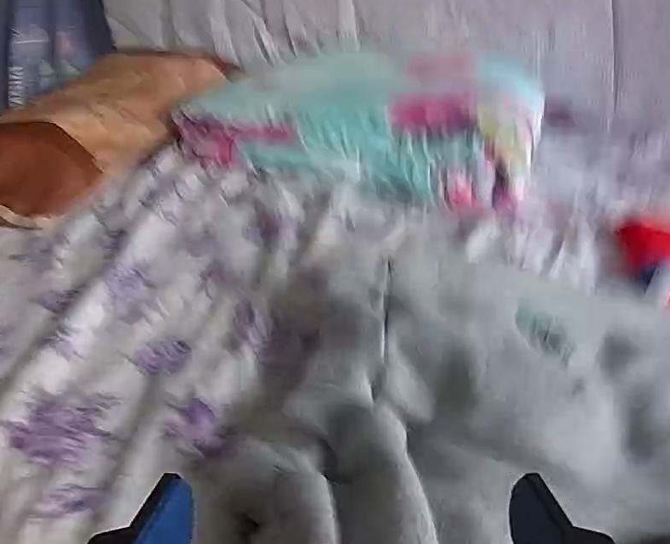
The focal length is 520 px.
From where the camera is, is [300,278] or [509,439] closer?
[509,439]

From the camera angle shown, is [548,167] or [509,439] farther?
[548,167]

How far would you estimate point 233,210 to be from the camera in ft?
1.729

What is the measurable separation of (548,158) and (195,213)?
542mm

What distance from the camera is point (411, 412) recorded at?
27.0cm

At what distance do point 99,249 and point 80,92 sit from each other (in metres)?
0.405

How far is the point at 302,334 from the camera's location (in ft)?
1.145

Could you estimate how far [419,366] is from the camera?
0.959 ft

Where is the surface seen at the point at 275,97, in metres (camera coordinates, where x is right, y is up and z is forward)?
(-0.075, 0.224, 0.637)

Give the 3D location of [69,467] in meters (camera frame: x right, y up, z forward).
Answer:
(-0.142, -0.098, 0.236)

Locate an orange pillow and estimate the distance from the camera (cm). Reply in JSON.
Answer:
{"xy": [16, 167], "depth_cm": 54.0}

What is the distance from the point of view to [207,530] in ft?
0.689

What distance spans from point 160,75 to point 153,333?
23.22 inches

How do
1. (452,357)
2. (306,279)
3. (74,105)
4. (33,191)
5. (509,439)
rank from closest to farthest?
(509,439) → (452,357) → (306,279) → (33,191) → (74,105)

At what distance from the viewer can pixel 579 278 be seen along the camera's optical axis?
454 mm

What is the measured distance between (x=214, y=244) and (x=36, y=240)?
7.70 inches

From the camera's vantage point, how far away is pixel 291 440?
23.2 centimetres

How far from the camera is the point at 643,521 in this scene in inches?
8.49
